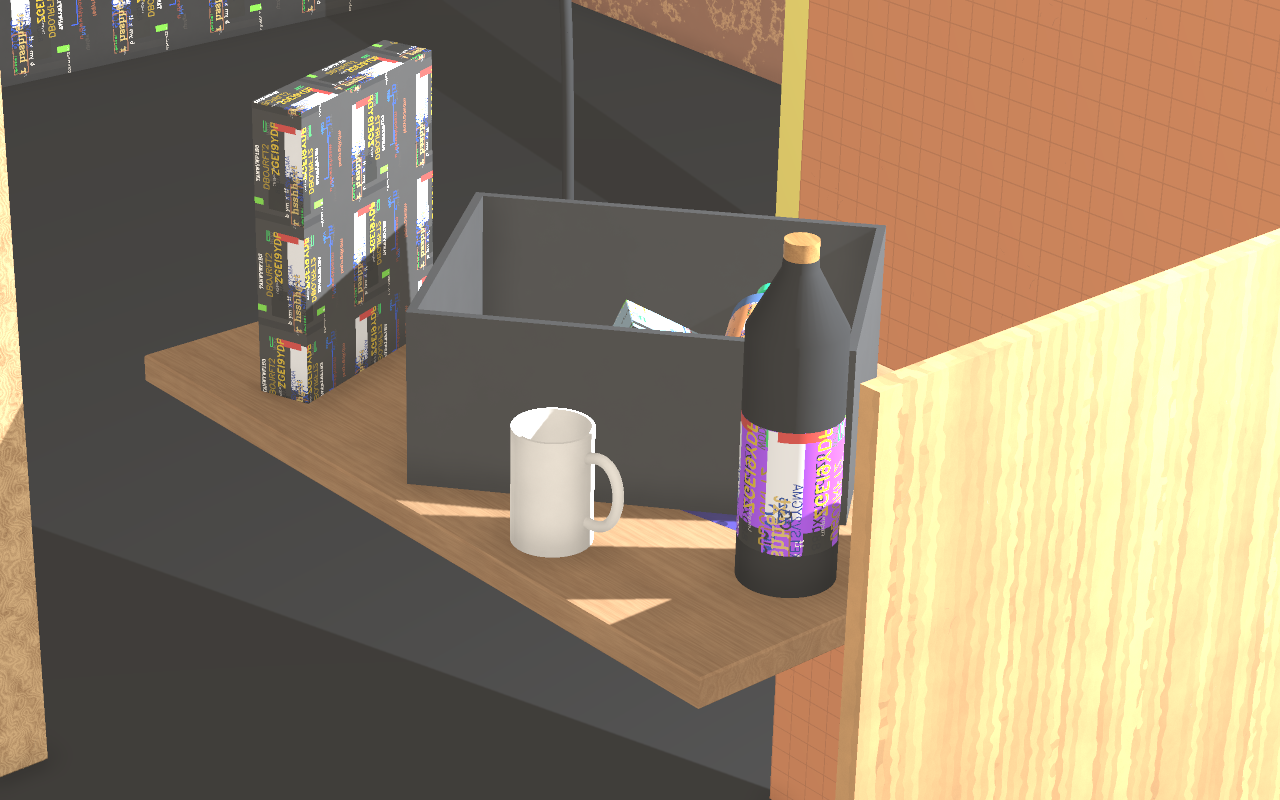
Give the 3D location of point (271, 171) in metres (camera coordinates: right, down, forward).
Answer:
(-0.343, -0.212, 2.817)

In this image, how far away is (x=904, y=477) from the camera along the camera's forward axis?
2.23 metres

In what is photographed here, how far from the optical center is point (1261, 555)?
2600mm

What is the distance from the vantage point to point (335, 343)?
2916 millimetres

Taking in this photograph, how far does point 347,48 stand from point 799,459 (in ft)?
14.01

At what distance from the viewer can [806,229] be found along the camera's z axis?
2899 millimetres

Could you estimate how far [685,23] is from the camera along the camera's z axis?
6.68m

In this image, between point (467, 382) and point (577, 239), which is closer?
point (467, 382)

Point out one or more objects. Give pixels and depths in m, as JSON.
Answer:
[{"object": "box", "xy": [341, 216], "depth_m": 2.873}]

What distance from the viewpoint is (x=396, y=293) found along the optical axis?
2.99 m

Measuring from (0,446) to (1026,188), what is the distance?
132.8 cm

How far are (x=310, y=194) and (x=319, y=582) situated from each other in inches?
66.38

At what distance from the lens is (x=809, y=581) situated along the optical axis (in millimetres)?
2571

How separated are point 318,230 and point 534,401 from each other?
30.2 centimetres

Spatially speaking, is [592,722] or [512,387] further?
[592,722]

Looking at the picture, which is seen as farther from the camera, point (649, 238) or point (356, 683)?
point (356, 683)

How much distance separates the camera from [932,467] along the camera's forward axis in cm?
224.7

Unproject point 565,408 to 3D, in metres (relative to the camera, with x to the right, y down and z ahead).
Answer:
(-0.066, 0.008, 2.693)
